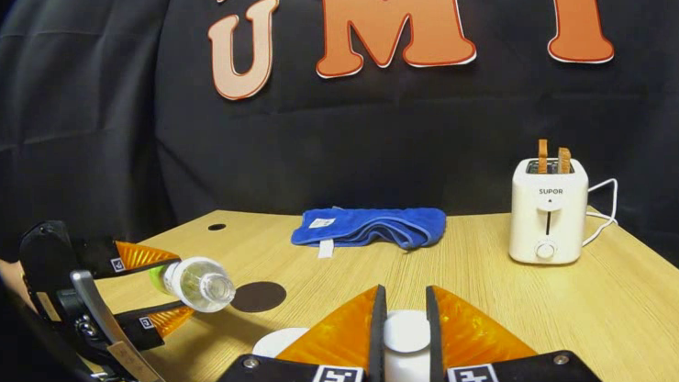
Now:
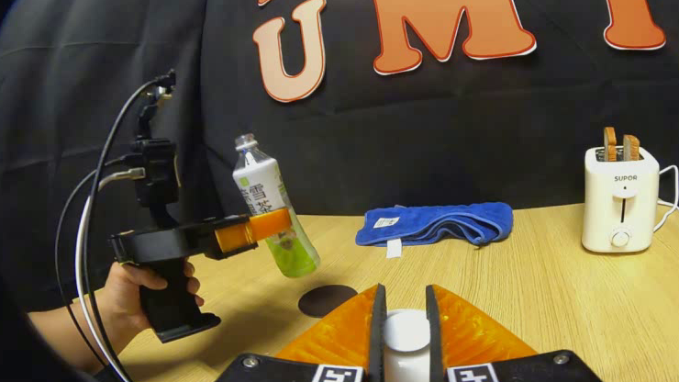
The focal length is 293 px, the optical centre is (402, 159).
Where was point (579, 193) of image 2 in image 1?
[507, 203]
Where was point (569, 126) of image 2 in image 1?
[505, 136]
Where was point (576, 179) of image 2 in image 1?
[506, 189]
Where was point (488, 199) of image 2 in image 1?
[423, 205]
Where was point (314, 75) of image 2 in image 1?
[260, 75]
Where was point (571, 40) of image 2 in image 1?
[513, 51]
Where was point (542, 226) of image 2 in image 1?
[473, 233]
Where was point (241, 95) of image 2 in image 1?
[193, 90]
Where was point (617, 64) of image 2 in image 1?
[561, 76]
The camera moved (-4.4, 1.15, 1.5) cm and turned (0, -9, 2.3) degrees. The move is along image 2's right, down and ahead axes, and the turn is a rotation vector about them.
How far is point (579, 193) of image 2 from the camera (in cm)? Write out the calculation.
Same point in image 1: (507, 203)
Lens distortion: too large to triangulate
Estimated depth ≈ 57.4 cm
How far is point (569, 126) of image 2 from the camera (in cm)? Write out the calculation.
Same point in image 1: (505, 136)
Lens distortion: too large to triangulate
Estimated depth ≈ 53.5 cm
